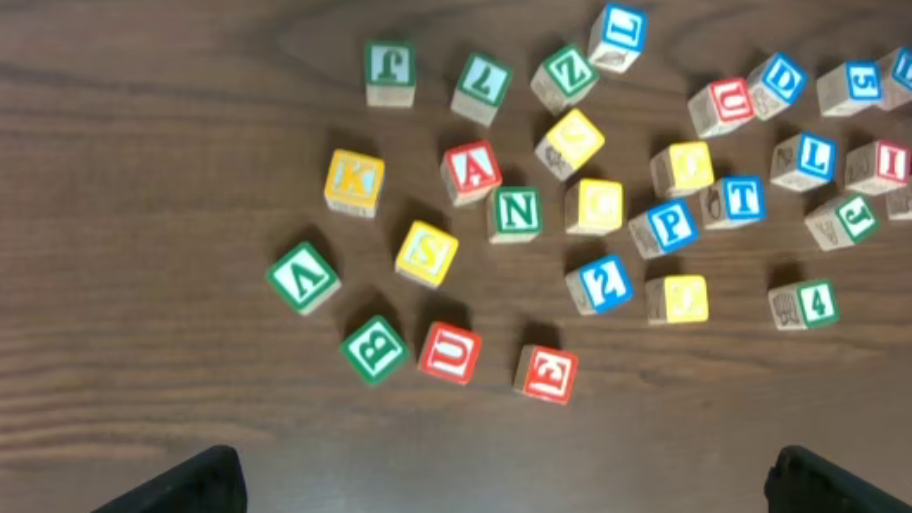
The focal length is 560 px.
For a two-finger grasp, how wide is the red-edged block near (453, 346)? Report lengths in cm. 3.2
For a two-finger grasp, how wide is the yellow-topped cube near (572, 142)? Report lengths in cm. 3.9
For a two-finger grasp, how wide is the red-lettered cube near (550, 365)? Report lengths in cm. 3.5
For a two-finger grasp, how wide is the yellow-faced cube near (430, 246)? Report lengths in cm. 3.1
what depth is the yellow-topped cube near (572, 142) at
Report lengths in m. 0.365
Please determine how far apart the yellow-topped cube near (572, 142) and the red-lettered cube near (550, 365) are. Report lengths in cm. 14.4
